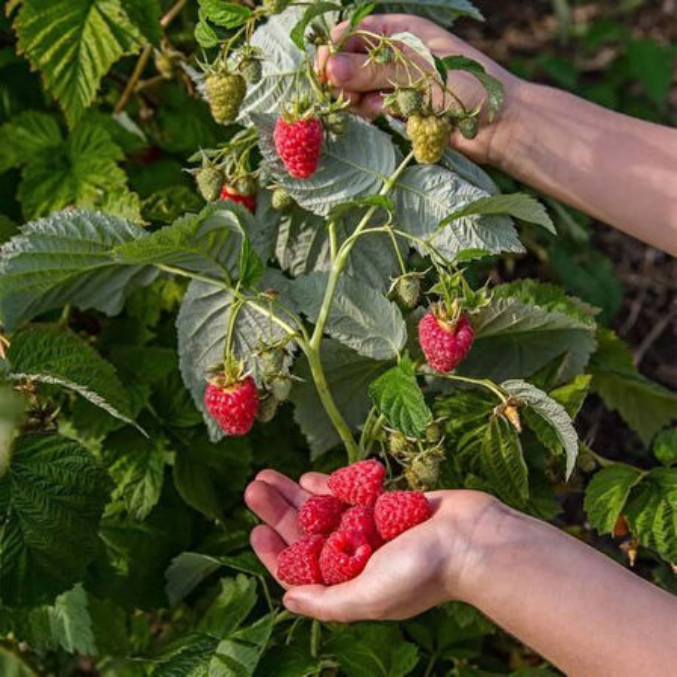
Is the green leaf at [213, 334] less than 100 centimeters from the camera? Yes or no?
Yes
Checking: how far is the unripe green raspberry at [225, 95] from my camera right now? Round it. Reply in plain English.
The camera is separated from the unripe green raspberry at [225, 95] by 77 centimeters.
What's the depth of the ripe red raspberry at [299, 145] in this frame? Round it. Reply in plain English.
The distance from the camera to the ripe red raspberry at [299, 145] is 75 centimeters.
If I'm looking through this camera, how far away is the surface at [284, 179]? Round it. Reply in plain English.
The camera sees the surface at [284, 179] at a depth of 79 centimeters.
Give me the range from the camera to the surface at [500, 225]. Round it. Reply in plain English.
The camera sees the surface at [500, 225] at a depth of 78 centimeters.
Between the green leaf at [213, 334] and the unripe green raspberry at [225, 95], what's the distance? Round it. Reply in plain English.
The green leaf at [213, 334] and the unripe green raspberry at [225, 95] sit about 11 centimeters from each other.
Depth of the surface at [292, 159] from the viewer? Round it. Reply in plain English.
The distance from the camera to the surface at [292, 159] comes out to 75 centimeters.
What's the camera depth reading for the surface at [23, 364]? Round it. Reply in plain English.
The surface at [23, 364] has a depth from the camera of 77 centimeters.
